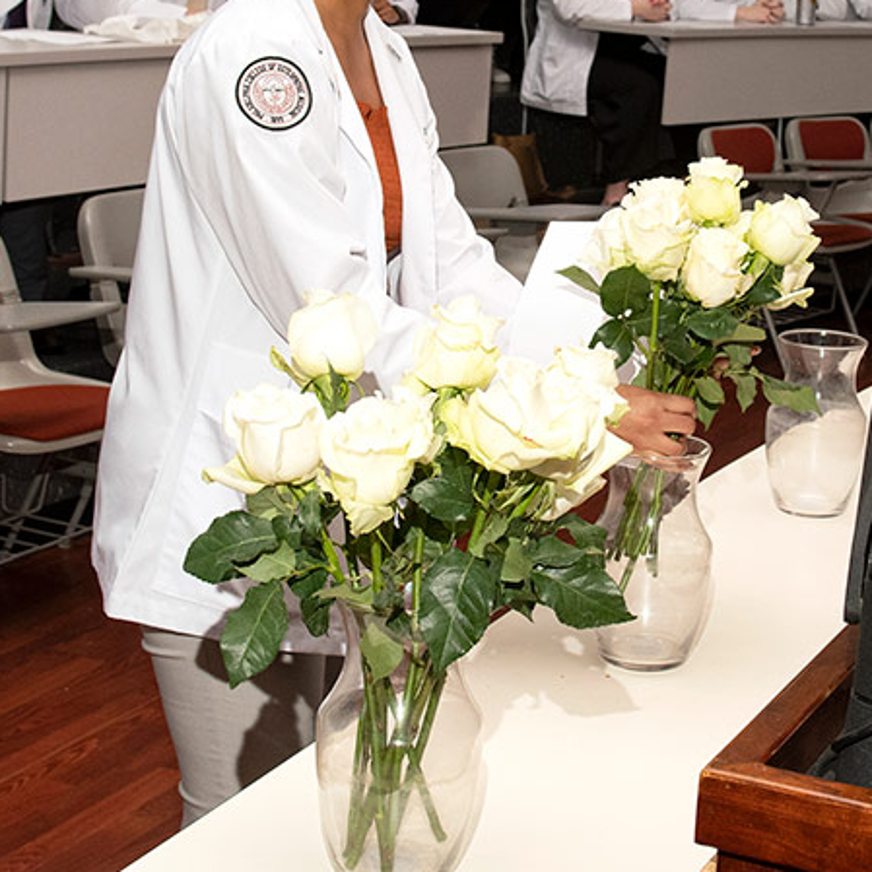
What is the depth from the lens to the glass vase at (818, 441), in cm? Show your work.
Edge pixels: (818, 328), (815, 518)
Actual size across the view ≈ 18.7 cm
Apparent size = √((818 - 815)² + (518 - 328)²) = 190 px
Focal length ≈ 1680 px
Depth = focal length · actual size / apparent size = 1680 · 18.7 / 190 = 165.3 cm
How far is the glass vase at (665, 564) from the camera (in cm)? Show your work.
Edge pixels: (656, 462), (654, 671)
Actual size across the view ≈ 15.6 cm
Apparent size = √((656 - 654)² + (671 - 462)²) = 209 px
Depth = focal length · actual size / apparent size = 1680 · 15.6 / 209 = 125.4 cm
